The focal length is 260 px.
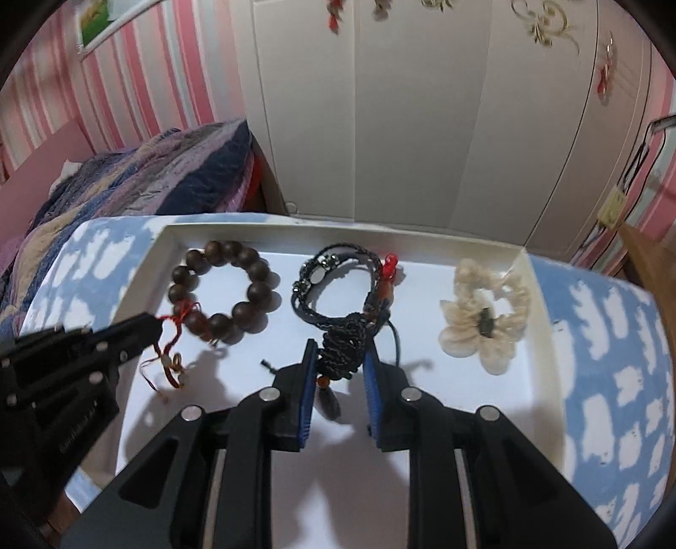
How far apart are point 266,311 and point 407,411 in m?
0.143

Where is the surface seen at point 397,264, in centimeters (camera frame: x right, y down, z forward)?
(4.9, -1.1, 21.2)

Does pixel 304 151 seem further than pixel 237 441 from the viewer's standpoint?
Yes

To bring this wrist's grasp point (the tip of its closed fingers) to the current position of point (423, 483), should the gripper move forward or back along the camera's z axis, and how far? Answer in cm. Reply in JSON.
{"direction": "back", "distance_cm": 8.9}

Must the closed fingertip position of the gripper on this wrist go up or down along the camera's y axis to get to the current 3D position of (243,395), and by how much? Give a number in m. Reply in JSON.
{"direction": "down", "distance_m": 0.042}

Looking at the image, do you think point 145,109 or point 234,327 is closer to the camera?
point 234,327

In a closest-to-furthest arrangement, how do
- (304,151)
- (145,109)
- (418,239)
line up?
(418,239) < (304,151) < (145,109)

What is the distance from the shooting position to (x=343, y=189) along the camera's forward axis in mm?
980

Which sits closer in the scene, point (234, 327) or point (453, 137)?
point (234, 327)

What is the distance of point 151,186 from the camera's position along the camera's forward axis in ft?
2.395

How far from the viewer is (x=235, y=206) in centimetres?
76.3

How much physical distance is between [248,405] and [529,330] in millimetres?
200

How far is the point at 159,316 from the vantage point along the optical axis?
7.33 inches

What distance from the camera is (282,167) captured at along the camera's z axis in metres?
0.933

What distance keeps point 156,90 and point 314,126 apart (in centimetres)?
143.2

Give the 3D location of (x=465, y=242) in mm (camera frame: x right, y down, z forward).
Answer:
(99, -28, 186)

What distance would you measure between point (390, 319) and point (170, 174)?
3.140ft

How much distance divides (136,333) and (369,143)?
2.885ft

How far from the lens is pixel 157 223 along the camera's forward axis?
25.4cm

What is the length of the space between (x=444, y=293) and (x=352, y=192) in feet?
2.832

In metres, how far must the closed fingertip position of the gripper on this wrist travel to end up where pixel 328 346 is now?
0.016

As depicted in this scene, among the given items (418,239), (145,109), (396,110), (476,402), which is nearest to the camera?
(476,402)

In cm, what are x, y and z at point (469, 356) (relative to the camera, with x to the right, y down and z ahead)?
(9.4, 5.7, 16.4)

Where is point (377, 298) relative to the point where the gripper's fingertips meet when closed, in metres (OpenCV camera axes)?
(0.026, -0.022, 0.049)

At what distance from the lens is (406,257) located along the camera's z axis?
0.208 metres

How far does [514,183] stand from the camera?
77.2cm

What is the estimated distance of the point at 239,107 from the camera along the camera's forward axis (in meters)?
1.247
